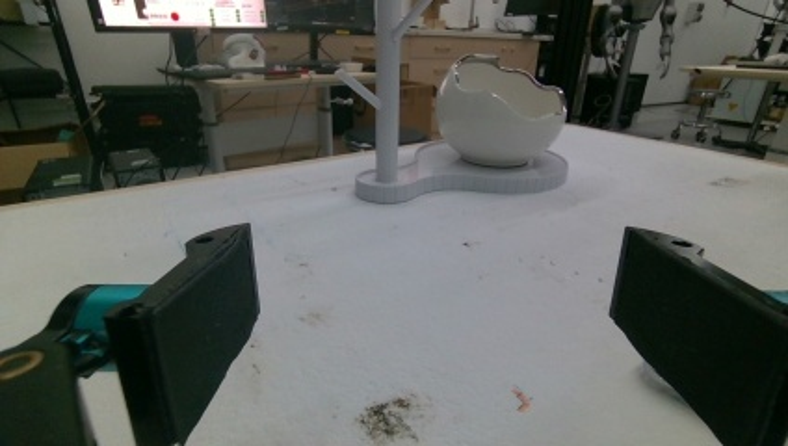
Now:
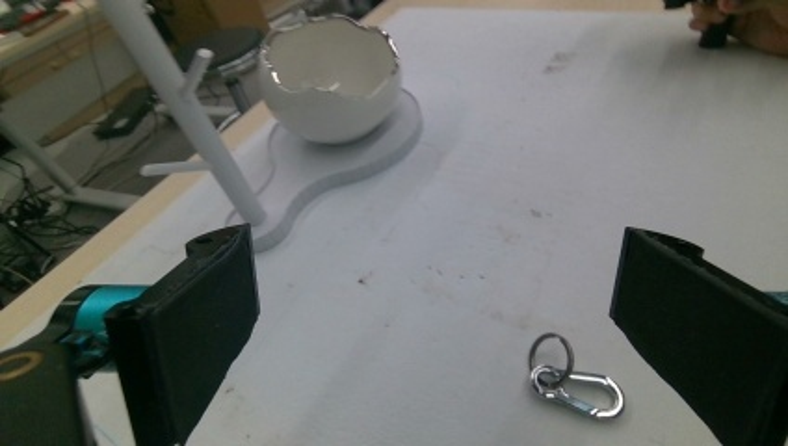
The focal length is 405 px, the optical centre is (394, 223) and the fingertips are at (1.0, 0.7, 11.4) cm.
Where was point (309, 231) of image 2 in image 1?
[428, 205]
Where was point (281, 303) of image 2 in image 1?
[382, 234]
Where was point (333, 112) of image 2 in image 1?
[494, 123]
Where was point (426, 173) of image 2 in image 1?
[559, 205]
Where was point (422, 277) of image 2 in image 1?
[532, 260]
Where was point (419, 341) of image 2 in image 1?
[512, 297]
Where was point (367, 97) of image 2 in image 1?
[528, 119]
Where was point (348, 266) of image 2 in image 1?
[457, 233]
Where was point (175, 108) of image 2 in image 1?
[381, 45]
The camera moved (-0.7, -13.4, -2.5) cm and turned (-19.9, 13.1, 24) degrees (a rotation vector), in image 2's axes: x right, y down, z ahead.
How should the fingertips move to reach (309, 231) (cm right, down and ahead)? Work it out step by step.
Match in image 1: (428, 205)
Lens distortion: small
Without the rotation = (428, 205) rotated by (19.9, -13.1, -24) degrees = (293, 65)
Parallax in y = 65 − 231 = -166 px
Pixels from centre = 65 − 223 = -158 px
Depth = (focal length × move down − pixels from centre × move ahead) / parallax = (405 × (-13.4) − (-158) × (-2.5)) / (-166) = (-5427 − 395) / (-166) = -5822 / (-166) = 35.1 cm
Right of the camera = (x − centre x) × depth / focal length = (309 − 394) × 35.1 / 405 = -7.4 cm
Down from the camera = (y − centre y) × depth / focal length = (231 − 223) × 35.1 / 405 = 0.7 cm
From the fingertips = (right, down, depth) − fingertips = (-7.4, 0.7, 35.1) − (1.0, 0.7, 11.4) = (-8.4, 0.0, 23.7) cm
Between the fingers? no
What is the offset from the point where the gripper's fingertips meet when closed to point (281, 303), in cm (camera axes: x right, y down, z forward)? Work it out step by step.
Match in image 1: (382, 234)
Lens distortion: small
Without the rotation = (382, 234) rotated by (19.9, -13.1, -24) degrees = (261, 115)
Parallax in y = 115 − 303 = -188 px
Pixels from centre = 115 − 223 = -108 px
Depth = (focal length × move down − pixels from centre × move ahead) / parallax = (405 × (-13.4) − (-108) × (-2.5)) / (-188) = (-5427 − 270) / (-188) = -5697 / (-188) = 30.3 cm
Right of the camera = (x − centre x) × depth / focal length = (281 − 394) × 30.3 / 405 = -8.5 cm
Down from the camera = (y − centre y) × depth / focal length = (303 − 223) × 30.3 / 405 = 6.0 cm
From the fingertips = (right, down, depth) − fingertips = (-8.5, 6.0, 30.3) − (1.0, 0.7, 11.4) = (-9.5, 5.3, 18.9) cm
Between the fingers? no
